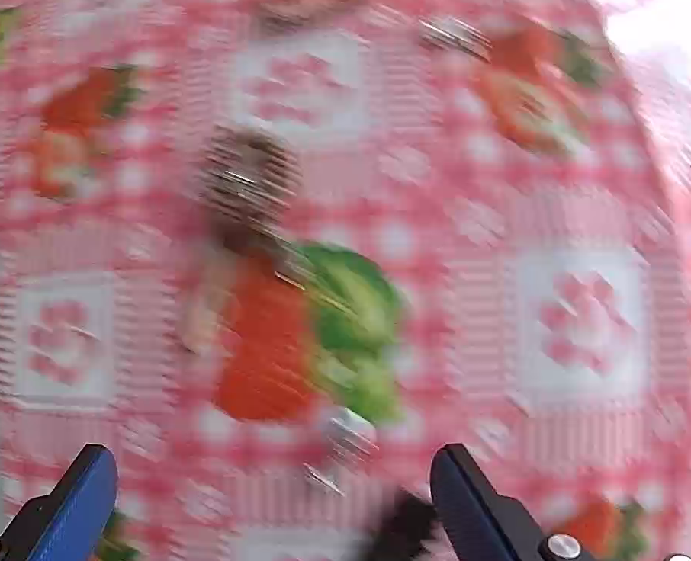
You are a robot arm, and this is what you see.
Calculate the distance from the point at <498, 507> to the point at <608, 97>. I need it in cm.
22.5 cm or so.

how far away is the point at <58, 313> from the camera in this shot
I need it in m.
Roughly 0.209 m from the viewpoint.

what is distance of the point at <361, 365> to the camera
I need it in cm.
It's about 19.5 cm away.

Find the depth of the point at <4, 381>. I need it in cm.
Roughly 20.4 cm.

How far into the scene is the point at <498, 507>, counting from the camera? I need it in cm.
8.1 cm or so.

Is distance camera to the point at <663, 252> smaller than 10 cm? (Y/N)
N

